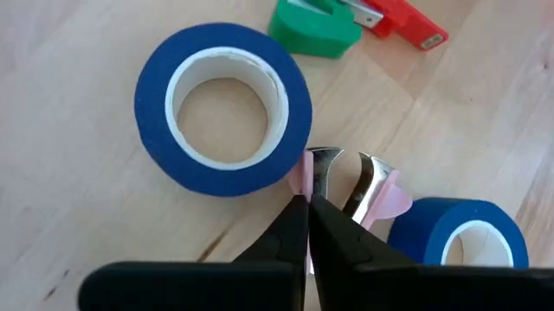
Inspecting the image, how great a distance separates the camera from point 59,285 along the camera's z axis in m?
0.103

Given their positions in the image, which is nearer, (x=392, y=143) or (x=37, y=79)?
(x=37, y=79)

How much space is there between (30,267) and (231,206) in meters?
0.075

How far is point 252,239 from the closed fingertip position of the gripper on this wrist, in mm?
31

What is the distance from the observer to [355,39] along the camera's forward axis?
12.7 centimetres

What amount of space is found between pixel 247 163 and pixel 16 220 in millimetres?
86

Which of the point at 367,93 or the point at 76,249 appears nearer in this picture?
the point at 76,249

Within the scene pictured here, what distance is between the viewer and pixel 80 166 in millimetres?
107

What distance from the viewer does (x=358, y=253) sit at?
6.2cm

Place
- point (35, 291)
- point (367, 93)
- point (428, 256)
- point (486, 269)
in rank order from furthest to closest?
1. point (367, 93)
2. point (428, 256)
3. point (35, 291)
4. point (486, 269)

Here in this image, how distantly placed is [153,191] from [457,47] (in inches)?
7.19

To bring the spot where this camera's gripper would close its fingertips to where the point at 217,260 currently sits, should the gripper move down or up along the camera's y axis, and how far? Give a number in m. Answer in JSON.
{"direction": "down", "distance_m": 0.025}

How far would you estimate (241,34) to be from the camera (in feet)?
0.338

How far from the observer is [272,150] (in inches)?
4.13

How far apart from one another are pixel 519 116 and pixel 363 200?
0.430 feet

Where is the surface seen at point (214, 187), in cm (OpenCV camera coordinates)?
(-2.3, 1.1, 10.0)

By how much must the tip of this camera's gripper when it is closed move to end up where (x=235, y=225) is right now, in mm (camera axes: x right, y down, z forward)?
(-29, 10, 13)

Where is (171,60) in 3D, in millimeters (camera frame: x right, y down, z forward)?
(-38, -35, 98)

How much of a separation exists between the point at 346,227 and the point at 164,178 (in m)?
0.077

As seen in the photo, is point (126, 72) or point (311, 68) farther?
point (311, 68)

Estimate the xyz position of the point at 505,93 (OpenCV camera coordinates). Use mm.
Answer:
(142, -40, 173)

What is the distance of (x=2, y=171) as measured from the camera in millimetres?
100

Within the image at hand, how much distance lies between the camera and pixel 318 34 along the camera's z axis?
12.2 cm

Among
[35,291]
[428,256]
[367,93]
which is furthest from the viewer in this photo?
[367,93]

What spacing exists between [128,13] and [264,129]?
0.243ft

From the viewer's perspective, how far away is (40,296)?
10.1 centimetres

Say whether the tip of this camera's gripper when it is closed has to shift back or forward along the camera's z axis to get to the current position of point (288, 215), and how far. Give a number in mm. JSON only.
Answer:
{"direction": "back", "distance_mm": 26}
